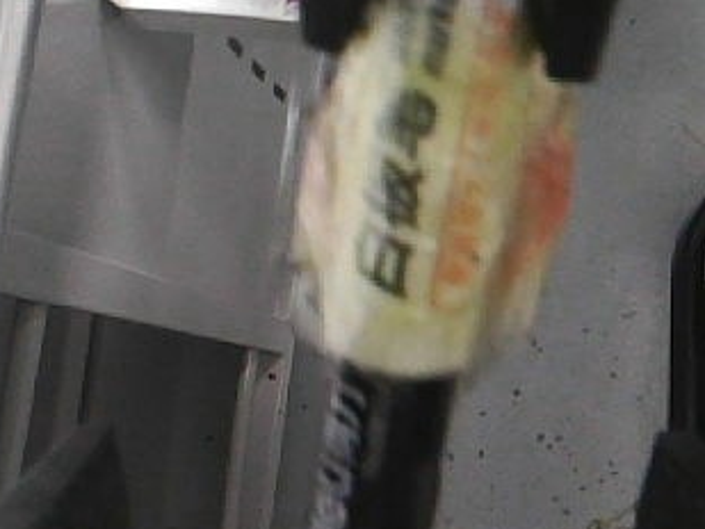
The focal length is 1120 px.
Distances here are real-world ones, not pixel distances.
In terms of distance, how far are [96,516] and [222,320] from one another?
1.483 ft

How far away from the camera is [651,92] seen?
1058 mm

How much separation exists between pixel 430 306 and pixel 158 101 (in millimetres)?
372

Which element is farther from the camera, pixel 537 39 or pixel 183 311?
pixel 183 311

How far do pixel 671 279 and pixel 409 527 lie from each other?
0.95 m

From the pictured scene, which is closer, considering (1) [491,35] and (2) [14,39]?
(1) [491,35]

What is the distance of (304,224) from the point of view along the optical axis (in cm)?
11.7

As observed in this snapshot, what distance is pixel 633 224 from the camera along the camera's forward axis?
1040mm

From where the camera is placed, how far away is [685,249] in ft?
3.14

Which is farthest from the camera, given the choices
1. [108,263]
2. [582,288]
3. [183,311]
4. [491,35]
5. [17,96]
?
[582,288]

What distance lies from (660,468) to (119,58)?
0.35 meters

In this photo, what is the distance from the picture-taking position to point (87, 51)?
395mm

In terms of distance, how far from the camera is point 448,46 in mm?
97

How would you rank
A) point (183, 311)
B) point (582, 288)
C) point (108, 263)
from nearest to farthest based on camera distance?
point (108, 263) < point (183, 311) < point (582, 288)

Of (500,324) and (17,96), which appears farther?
(17,96)

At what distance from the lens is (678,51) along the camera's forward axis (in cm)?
105.9

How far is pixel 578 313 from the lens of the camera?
103.5 centimetres

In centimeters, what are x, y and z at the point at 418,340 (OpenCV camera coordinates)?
(0.6, 0.7, 11.0)

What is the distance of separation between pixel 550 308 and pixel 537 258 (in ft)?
3.07

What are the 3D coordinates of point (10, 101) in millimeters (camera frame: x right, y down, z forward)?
(-79, -38, 260)

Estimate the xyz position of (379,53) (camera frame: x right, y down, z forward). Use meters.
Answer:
(0.002, -0.019, 0.100)

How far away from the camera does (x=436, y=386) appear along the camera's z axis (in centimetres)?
11.4

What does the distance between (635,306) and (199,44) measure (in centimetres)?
62.9
